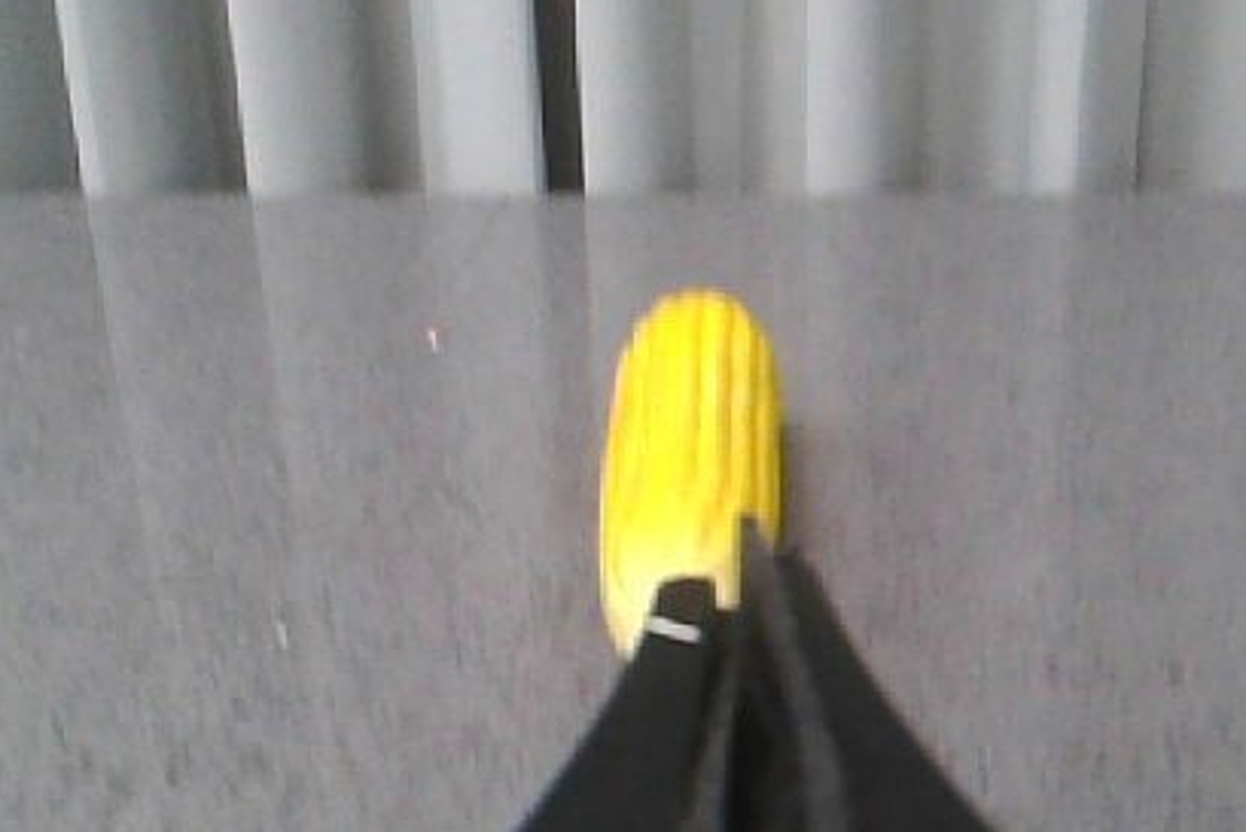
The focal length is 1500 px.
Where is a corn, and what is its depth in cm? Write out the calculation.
Location: (686, 446)
Edge pixels: (601, 472), (784, 472)
Span in pixels = 784 - 601 = 183 px
Real span ≈ 4.9 cm
Distance = focal length · real span / span in pixels = 1500 · 4.9 / 183 = 40.2 cm
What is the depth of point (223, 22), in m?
0.78
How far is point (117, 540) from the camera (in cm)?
43.0
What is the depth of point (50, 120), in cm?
79.6
